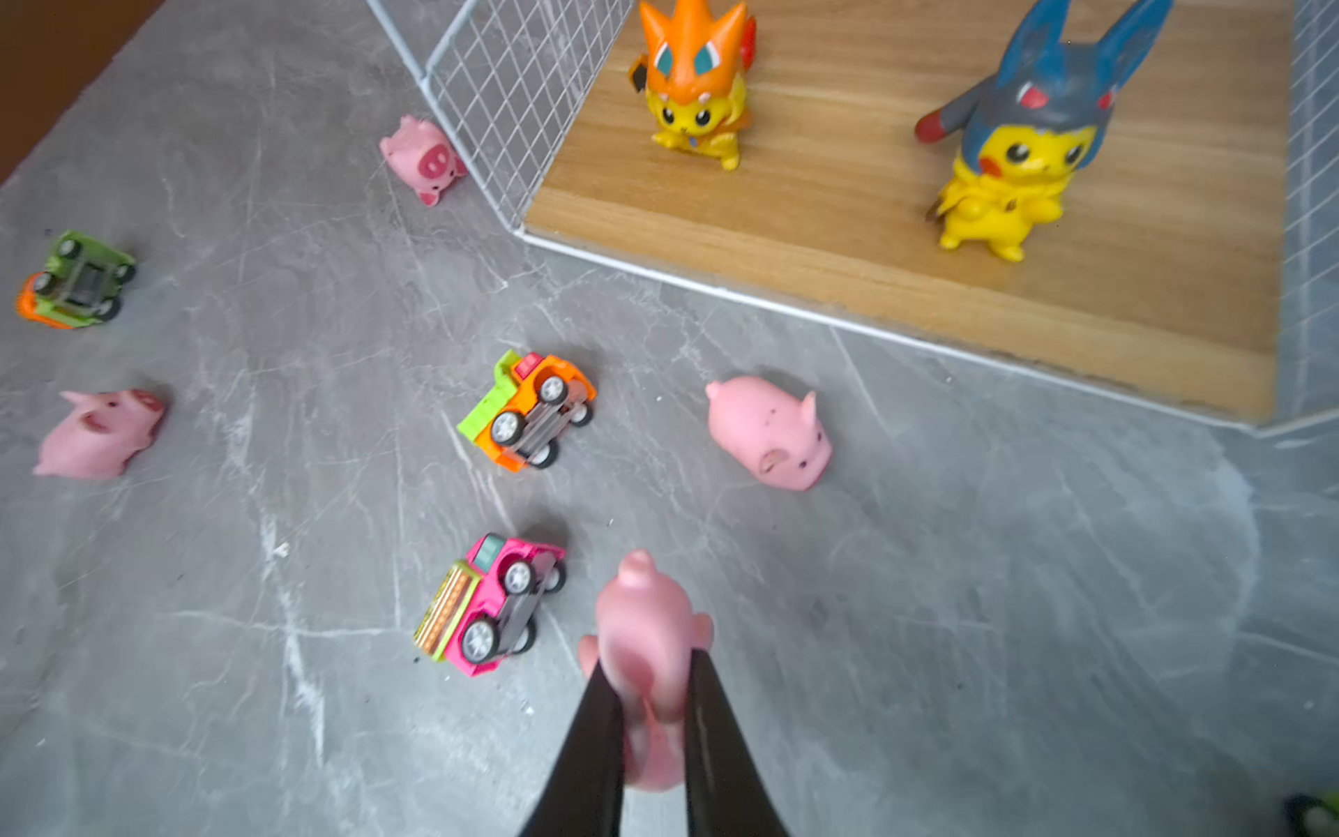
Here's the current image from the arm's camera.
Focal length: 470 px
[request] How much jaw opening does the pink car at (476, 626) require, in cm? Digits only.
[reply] 3.6
